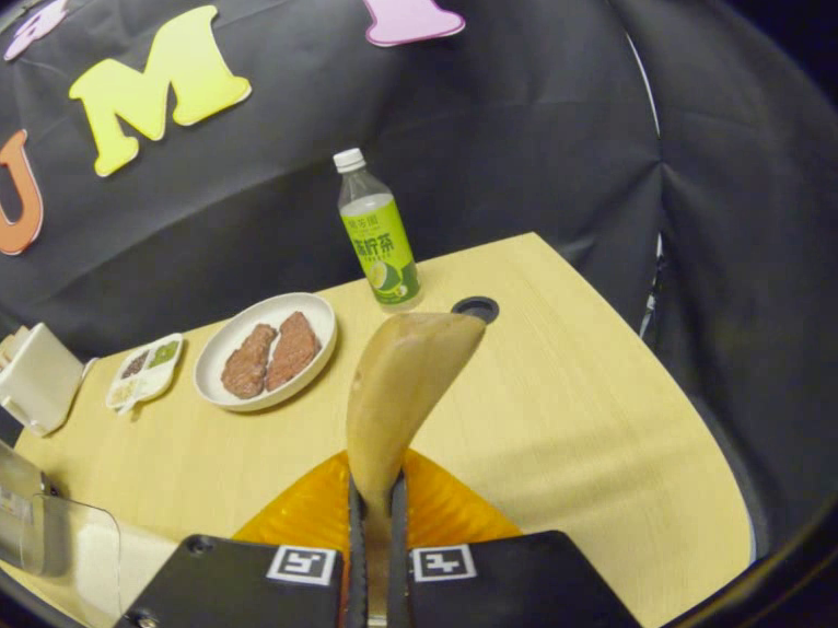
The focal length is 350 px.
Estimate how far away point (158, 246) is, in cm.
58.0
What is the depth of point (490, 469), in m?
0.22
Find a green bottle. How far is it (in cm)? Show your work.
Position in the image: (368, 206)
Edges: (350, 238), (401, 221)
Apparent size = √((401 - 350)² + (238 - 221)²) = 54 px
True size ≈ 5.8 cm
Distance from the camera = focal length × true size / apparent size = 350 × 5.8 / 54 = 37.6 cm
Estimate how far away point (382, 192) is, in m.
0.34
